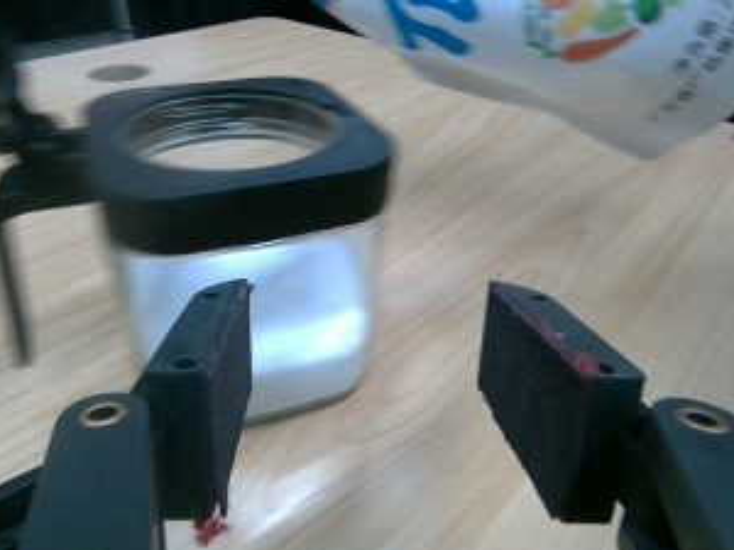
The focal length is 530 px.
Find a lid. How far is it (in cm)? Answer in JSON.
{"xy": [179, 209], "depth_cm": 11.0}
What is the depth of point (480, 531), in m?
0.139
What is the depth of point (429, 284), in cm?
22.2
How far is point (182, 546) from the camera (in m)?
0.134
